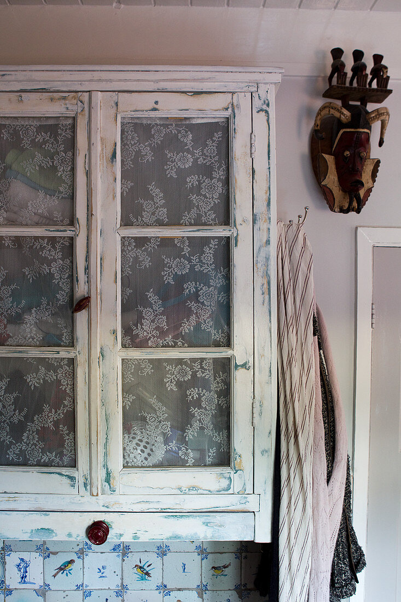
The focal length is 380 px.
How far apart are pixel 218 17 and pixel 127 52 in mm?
320

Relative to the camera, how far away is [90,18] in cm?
122

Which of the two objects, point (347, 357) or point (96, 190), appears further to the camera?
point (347, 357)

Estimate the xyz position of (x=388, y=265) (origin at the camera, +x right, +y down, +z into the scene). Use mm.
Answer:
(651, -122, 1307)

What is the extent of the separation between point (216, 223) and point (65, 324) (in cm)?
49

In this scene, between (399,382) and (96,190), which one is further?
(399,382)

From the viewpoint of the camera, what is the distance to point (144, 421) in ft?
3.35

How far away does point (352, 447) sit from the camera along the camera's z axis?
1.29 metres

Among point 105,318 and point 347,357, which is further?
point 347,357

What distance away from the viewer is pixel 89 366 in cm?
100

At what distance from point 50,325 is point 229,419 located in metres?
0.55

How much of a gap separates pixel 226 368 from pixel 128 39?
3.60 ft

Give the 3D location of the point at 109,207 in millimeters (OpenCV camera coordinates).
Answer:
(-243, -249, 1009)

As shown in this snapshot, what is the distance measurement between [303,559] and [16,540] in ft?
3.19

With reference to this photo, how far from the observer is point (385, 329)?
1307 mm

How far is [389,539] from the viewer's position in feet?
4.24

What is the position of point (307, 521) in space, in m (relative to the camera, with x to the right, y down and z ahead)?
(0.28, 0.59, 1.00)

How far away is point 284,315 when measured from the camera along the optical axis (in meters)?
1.06

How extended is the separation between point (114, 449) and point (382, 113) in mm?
1298

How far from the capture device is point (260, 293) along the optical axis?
3.31ft

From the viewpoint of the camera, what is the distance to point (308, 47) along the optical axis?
4.15 ft
